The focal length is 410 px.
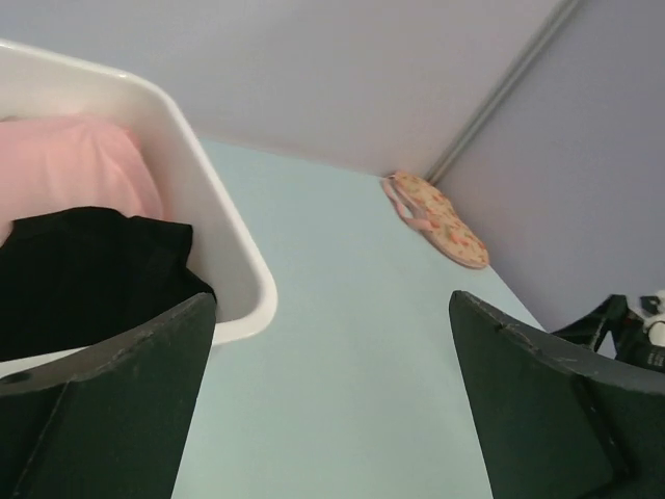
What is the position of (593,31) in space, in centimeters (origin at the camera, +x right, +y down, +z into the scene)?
(51.8, -42.9, 79.4)

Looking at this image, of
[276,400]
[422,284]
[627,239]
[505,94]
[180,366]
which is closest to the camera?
[180,366]

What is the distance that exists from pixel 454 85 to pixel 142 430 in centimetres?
90.3

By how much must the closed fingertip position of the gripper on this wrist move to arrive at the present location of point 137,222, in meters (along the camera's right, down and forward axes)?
(-0.134, -0.036, 0.131)

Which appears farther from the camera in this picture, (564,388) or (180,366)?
(180,366)

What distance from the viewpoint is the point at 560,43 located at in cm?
84.1

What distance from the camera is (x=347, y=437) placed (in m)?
0.385

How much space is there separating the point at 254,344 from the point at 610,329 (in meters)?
0.426

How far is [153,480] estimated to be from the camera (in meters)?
0.099

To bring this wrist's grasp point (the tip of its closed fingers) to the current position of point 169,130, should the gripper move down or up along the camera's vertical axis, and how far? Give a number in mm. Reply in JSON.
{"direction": "up", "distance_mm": 118}

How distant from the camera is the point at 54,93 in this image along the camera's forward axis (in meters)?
0.320

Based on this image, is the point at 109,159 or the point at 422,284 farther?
the point at 422,284

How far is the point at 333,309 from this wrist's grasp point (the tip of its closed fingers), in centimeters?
36.1

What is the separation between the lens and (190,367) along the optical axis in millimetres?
124

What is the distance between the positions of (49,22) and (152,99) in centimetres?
25.8

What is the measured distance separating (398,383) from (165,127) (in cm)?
36.3

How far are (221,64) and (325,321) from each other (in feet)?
1.353

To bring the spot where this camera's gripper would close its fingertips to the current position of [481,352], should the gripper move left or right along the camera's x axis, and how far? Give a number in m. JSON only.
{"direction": "right", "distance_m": 0.045}

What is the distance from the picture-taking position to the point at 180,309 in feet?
0.402

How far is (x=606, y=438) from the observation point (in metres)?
0.064

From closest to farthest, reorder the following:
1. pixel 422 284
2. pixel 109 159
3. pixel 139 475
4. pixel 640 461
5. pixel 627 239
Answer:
pixel 640 461 < pixel 139 475 < pixel 109 159 < pixel 422 284 < pixel 627 239

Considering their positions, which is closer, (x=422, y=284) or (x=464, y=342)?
(x=464, y=342)

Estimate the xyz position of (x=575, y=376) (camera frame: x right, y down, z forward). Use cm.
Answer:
(4.4, 2.3, 7.3)

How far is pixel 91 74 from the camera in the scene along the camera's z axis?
1.070 ft

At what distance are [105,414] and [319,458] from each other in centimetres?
32.0

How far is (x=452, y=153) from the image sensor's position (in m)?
1.014

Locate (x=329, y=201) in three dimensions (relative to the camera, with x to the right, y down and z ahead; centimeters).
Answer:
(-0.5, -8.2, 69.5)
